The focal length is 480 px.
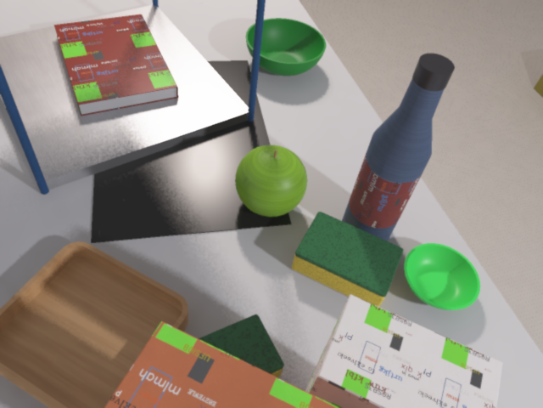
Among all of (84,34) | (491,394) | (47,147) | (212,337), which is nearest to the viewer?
(491,394)

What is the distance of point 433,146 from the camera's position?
2.029 meters

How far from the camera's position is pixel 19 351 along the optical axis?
17.25 inches

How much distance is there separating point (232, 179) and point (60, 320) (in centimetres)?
25.2

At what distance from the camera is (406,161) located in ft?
1.473

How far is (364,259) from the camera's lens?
0.506 m

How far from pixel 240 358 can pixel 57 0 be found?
2.332 feet

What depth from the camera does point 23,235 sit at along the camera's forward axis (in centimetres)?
52.0

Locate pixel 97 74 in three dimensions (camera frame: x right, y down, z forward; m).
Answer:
(-0.236, -0.176, 0.650)

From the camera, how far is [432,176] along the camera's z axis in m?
1.914

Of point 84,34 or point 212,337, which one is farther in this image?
point 84,34

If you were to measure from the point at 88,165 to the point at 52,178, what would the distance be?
4.3cm

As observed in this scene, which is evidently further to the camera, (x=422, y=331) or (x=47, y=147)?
(x=47, y=147)

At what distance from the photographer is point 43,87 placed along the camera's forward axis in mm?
651

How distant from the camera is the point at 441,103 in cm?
222.8

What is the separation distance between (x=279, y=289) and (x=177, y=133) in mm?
251

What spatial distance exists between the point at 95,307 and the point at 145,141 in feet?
0.738

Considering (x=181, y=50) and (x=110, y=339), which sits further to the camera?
(x=181, y=50)

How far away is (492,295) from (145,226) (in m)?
0.398

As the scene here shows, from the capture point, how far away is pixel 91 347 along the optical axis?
0.447 metres

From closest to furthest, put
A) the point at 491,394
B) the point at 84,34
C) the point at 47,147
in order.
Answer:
the point at 491,394 → the point at 47,147 → the point at 84,34

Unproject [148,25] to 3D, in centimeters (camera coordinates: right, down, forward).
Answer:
(-20.0, -28.9, 77.2)

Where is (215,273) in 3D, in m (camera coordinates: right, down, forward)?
(-0.061, 0.075, 0.515)
